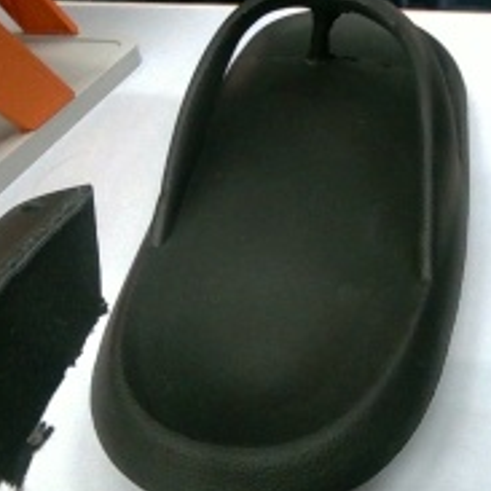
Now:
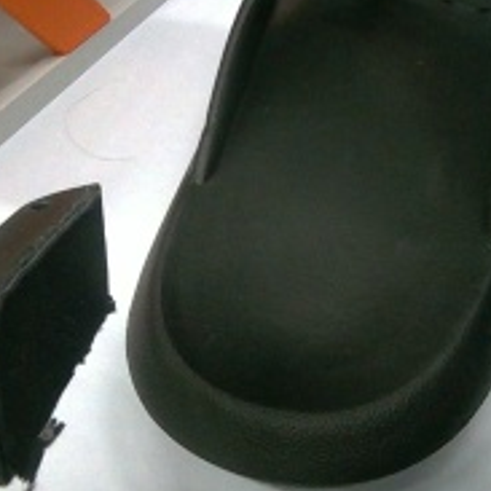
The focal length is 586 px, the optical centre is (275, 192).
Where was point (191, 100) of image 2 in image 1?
[152, 168]
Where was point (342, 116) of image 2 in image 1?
[288, 176]
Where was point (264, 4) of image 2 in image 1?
[212, 76]
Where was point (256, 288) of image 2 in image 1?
[209, 338]
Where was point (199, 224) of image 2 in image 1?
[157, 282]
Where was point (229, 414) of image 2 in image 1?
[183, 454]
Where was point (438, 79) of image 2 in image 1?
[376, 137]
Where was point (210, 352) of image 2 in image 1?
[167, 399]
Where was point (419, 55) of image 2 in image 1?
[359, 115]
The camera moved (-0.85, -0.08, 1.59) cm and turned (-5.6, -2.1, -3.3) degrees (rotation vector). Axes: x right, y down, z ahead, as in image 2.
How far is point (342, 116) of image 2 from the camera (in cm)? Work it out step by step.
Same point in image 1: (288, 176)
Lens distortion: small
Without the rotation = (288, 176) rotated by (5.6, 2.1, 3.3) degrees = (312, 120)
Parallax in x = 312 − 342 = -30 px
Pixels from centre = 312 − 275 = 37 px
Depth = (focal length × move right − pixels from centre × move ahead) / parallax = (586 × (-0.85) − 37 × 1.59) / (-30) = (-498.1 − 58.83) / (-30) = -556.93 / (-30) = 18.6 cm
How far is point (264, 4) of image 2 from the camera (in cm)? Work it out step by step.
Same point in image 1: (212, 76)
Lens distortion: small
Without the rotation = (212, 76) rotated by (5.6, 2.1, 3.3) degrees = (241, 13)
Parallax in x = 241 − 264 = -23 px
Pixels from centre = 241 − 275 = -34 px
Depth = (focal length × move right − pixels from centre × move ahead) / parallax = (586 × (-0.85) − (-34) × 1.59) / (-23) = (-498.1 − (-54.06)) / (-23) = -444.04 / (-23) = 19.3 cm
